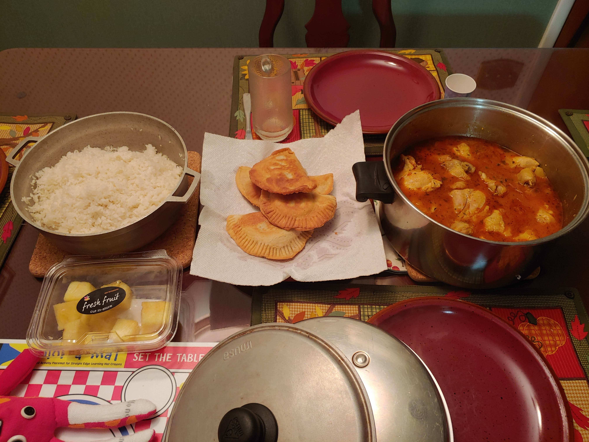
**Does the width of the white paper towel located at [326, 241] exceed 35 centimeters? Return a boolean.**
False

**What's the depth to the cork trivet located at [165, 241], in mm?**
About 680 millimeters.

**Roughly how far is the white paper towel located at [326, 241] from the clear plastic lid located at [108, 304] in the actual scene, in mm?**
About 301 millimeters.

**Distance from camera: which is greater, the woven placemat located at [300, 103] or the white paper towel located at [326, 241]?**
The woven placemat.

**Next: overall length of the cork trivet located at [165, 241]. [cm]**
About 25.5 centimeters.

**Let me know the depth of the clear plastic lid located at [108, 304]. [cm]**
About 58.5 centimeters.

